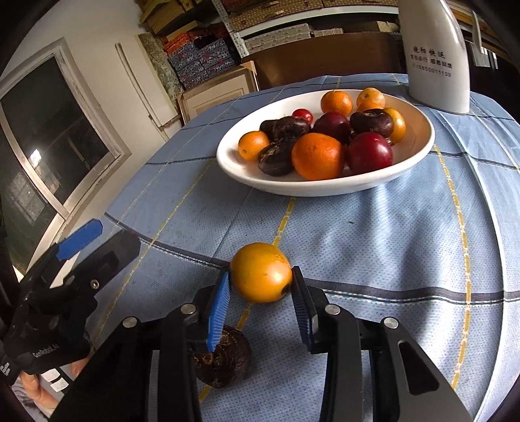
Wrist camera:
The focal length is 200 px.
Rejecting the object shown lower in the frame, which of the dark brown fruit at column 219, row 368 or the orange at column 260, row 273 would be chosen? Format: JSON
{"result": "the orange"}
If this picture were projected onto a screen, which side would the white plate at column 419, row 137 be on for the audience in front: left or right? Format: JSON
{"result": "right"}
